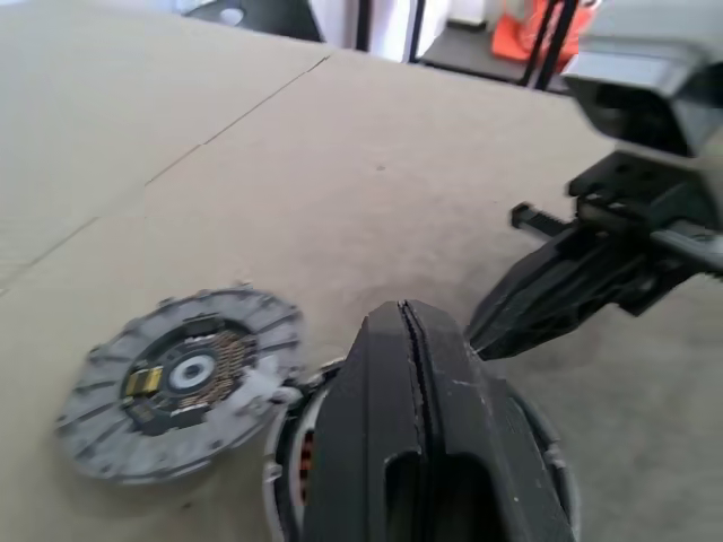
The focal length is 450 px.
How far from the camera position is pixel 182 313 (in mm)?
179

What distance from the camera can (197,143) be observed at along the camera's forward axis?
32.5 centimetres

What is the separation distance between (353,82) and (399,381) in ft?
1.453

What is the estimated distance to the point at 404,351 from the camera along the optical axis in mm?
73

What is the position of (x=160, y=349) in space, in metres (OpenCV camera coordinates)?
(-0.079, 0.030, 0.170)

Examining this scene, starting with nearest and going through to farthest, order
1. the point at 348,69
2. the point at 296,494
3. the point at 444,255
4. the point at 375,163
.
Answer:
the point at 296,494 → the point at 444,255 → the point at 375,163 → the point at 348,69

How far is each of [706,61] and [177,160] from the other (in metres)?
0.291

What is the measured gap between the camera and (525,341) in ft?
0.547

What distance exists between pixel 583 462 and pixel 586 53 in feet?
0.504

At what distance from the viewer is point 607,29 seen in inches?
5.53

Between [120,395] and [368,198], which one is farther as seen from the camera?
[368,198]

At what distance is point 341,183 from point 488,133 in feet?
0.565

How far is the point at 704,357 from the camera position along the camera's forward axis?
0.223 metres

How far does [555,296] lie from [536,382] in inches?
2.12

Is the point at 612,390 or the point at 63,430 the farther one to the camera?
the point at 612,390

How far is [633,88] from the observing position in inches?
5.29

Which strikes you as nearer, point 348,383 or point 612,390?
point 348,383

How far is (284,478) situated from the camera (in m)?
0.138

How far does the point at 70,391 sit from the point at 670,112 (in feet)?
0.767

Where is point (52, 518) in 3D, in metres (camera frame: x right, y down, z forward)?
(-0.100, 0.079, 0.139)

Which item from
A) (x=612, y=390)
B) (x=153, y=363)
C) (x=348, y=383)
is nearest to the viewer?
(x=348, y=383)

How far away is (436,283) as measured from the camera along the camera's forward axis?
9.48 inches

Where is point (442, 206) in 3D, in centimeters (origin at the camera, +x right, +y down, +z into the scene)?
(5.4, -4.5, 29.8)
